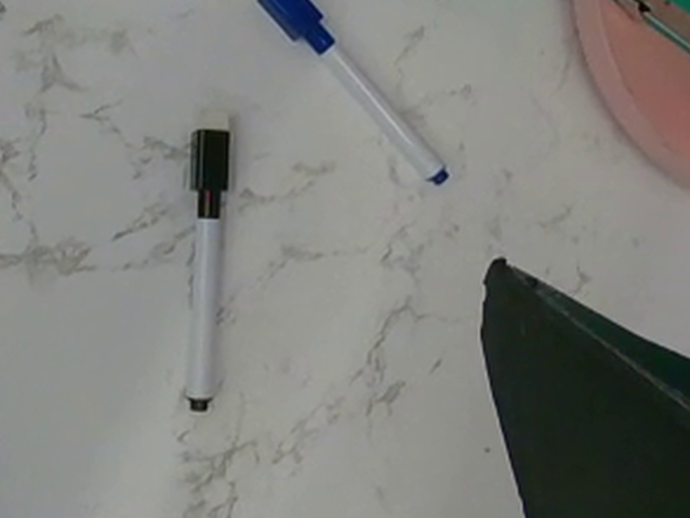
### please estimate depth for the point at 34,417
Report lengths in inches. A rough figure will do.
approximately 13in

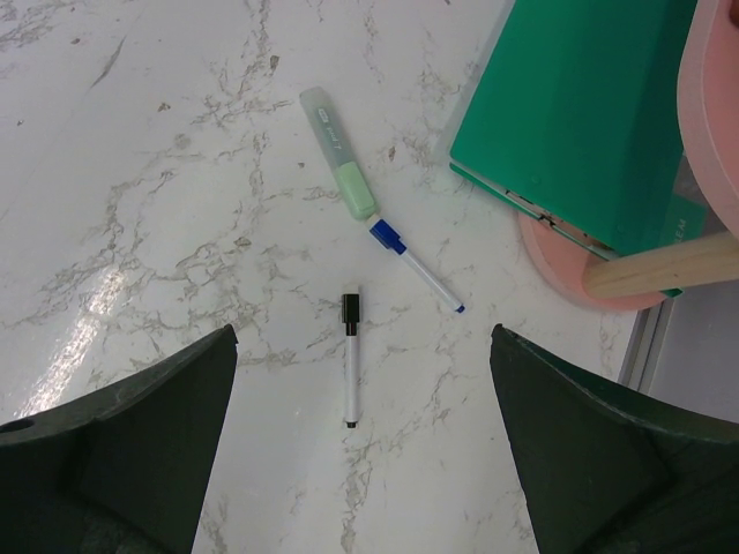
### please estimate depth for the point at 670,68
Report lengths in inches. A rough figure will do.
approximately 17in

